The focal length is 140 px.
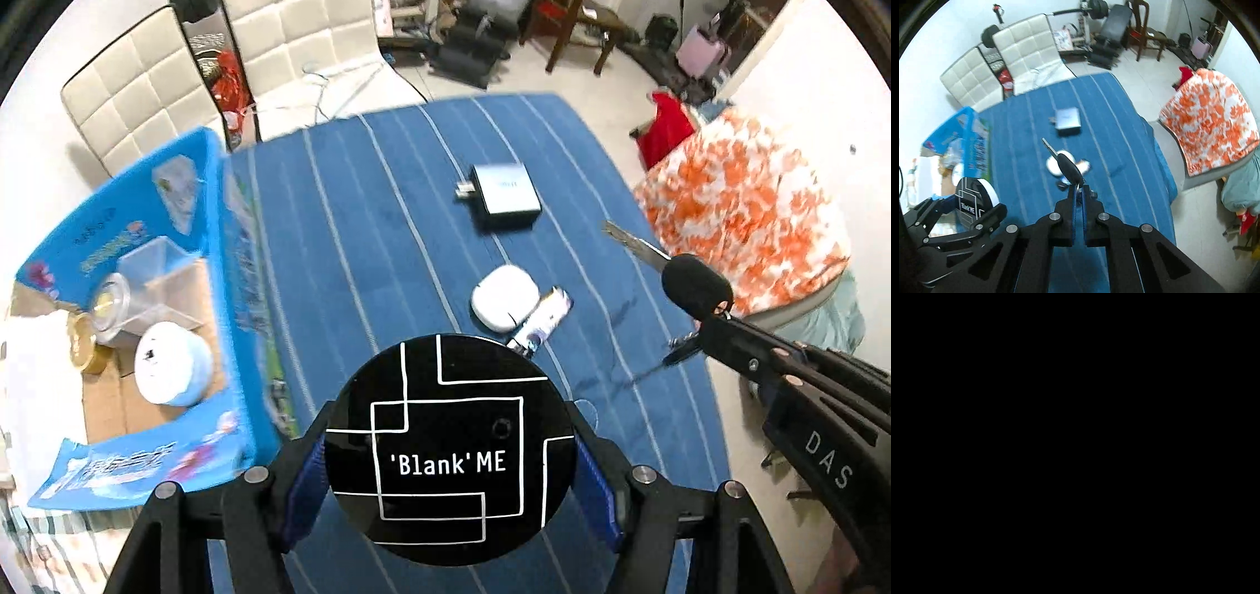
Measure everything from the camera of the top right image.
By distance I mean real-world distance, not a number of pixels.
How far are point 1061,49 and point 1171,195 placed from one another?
1.89m

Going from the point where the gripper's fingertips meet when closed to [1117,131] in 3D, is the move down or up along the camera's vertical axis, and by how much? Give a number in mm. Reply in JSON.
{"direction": "up", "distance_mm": 87}

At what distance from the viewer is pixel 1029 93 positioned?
379mm

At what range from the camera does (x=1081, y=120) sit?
0.33 m

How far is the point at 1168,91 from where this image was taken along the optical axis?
120.9 centimetres

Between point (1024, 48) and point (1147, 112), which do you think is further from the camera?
point (1147, 112)

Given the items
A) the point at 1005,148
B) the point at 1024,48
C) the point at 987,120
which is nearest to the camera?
the point at 1005,148

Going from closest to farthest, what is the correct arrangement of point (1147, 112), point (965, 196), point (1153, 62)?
1. point (965, 196)
2. point (1147, 112)
3. point (1153, 62)

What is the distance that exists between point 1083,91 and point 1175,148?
1.765ft

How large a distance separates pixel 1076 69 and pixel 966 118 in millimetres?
1472

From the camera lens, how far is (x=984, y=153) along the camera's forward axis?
0.973ft

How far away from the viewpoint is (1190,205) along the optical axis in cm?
78.4

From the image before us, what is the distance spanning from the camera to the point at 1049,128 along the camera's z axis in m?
0.33

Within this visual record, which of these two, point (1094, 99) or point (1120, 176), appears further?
point (1094, 99)

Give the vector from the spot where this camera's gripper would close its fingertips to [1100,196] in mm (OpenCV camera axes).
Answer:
(44, 52, 140)

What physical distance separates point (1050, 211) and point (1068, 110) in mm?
229

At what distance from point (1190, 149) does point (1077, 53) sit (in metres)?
1.58

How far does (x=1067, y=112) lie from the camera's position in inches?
12.24

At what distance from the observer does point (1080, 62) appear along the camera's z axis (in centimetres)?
146.2

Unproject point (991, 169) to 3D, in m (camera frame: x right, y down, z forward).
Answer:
(-0.227, 0.044, 0.311)

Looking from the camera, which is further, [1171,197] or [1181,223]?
[1181,223]

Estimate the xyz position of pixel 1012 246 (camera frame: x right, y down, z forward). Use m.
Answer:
(-0.031, 0.044, 0.049)

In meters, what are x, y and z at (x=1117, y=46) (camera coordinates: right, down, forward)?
(0.422, -1.143, 1.117)

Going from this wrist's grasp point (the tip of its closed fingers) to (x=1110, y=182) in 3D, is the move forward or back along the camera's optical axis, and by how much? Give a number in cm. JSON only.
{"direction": "forward", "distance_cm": 14.7}

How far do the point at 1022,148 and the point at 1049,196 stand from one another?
0.443 feet

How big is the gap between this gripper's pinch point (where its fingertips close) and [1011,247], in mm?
88

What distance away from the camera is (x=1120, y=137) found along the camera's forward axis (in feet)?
1.00
